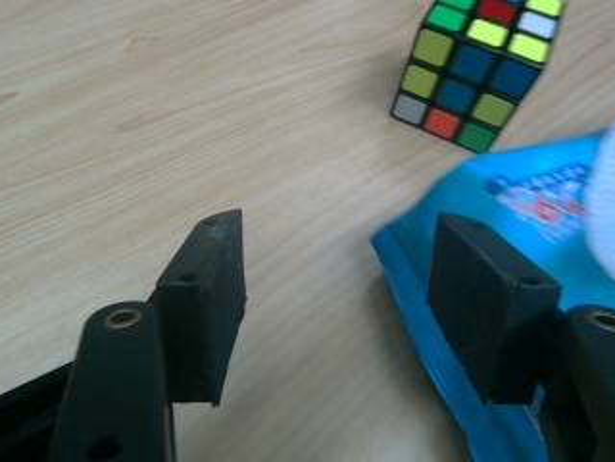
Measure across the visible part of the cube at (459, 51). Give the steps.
Actual size ≈ 5.5 cm
Opposite edges: (417, 33), (533, 83)
Size in pixels = √((533 − 417)² + (83 − 33)²) = 126 px
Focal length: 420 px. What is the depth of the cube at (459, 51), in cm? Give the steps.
Depth = focal length × actual size / size in pixels = 420 × 5.5 / 126 = 18.3 cm
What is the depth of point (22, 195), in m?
0.19
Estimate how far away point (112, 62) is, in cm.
23.9
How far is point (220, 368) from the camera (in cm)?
8.3
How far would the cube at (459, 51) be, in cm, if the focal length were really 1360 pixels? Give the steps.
Depth = focal length × actual size / size in pixels = 1360 × 5.5 / 126 = 59.4 cm
